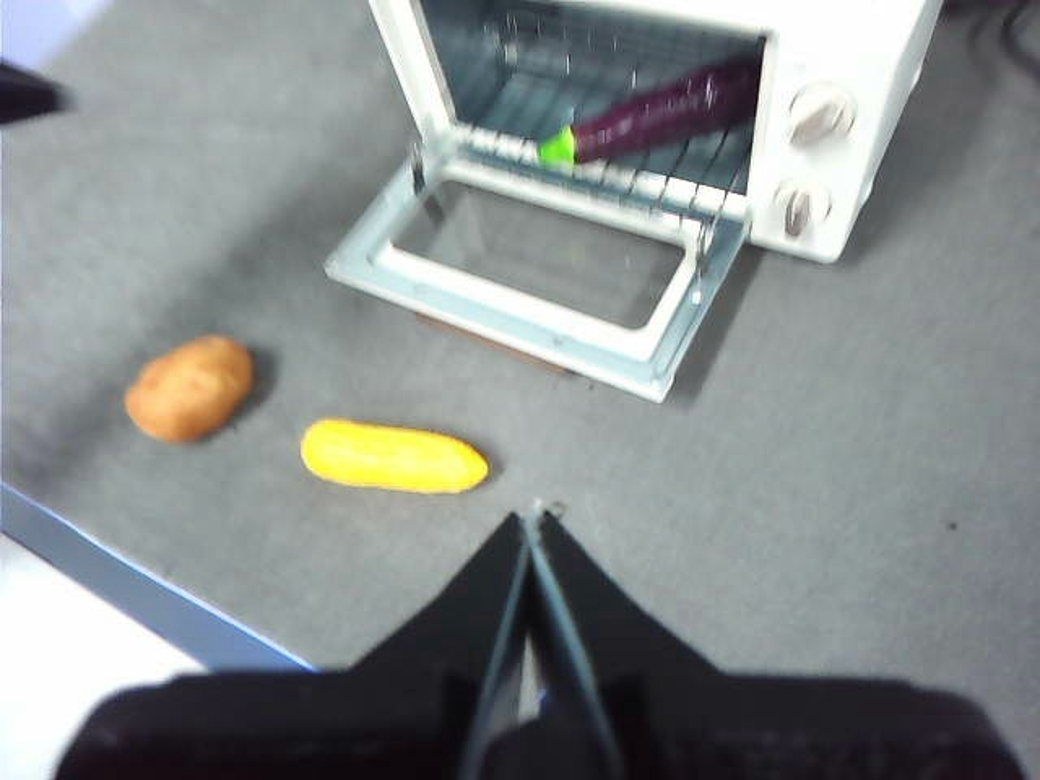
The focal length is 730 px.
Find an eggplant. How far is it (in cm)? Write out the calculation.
Pixel: (712, 98)
Edge pixels: (644, 93), (661, 144)
Size in pixels = sqrt((661 - 644)^2 + (144 - 93)^2) = 54 px
True size ≈ 3.5 cm
Depth = focal length * true size / size in pixels = 730 * 3.5 / 54 = 47.3 cm
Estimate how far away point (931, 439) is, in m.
0.484
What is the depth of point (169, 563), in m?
0.527
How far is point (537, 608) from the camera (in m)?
0.109
